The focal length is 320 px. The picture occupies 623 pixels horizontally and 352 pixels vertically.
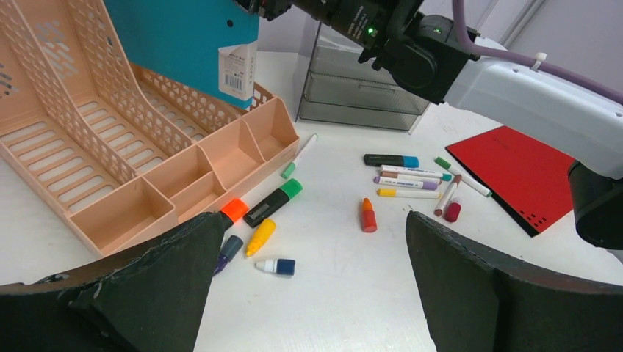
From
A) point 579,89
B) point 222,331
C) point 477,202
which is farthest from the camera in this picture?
point 477,202

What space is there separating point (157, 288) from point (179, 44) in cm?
41.6

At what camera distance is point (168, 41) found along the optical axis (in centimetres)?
42.8

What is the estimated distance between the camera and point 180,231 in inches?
4.43

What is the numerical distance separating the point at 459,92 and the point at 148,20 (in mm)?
405

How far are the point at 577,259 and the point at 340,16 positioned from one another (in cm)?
59.4

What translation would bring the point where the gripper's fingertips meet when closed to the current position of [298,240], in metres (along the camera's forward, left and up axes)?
(0.318, 0.024, -0.071)

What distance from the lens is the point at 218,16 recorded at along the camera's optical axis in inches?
14.47

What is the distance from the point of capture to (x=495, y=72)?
0.28 metres

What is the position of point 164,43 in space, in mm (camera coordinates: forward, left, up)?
(434, 207, 187)

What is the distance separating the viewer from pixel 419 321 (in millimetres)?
432

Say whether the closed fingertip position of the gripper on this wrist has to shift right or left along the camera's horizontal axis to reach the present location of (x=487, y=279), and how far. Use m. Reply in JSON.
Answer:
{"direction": "right", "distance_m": 0.044}

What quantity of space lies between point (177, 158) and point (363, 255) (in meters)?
0.29

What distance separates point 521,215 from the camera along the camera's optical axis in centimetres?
58.5

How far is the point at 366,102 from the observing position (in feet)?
1.97

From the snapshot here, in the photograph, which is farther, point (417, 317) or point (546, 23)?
point (546, 23)

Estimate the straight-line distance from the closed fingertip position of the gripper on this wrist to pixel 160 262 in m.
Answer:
0.07

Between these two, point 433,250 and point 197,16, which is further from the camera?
point 197,16

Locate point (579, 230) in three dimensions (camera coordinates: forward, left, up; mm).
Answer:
(331, -277, -54)

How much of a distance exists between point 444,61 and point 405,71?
36mm

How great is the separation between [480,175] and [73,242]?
2.266 feet

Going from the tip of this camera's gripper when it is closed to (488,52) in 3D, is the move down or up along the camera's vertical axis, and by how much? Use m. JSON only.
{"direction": "up", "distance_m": 0.135}

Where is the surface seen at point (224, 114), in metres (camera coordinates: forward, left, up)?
(0.488, 0.140, 0.100)

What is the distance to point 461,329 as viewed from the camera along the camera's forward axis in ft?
0.30

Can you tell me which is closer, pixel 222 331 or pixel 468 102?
pixel 468 102

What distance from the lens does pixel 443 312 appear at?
0.10m

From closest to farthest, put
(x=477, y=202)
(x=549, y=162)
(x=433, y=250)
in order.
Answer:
(x=433, y=250)
(x=477, y=202)
(x=549, y=162)
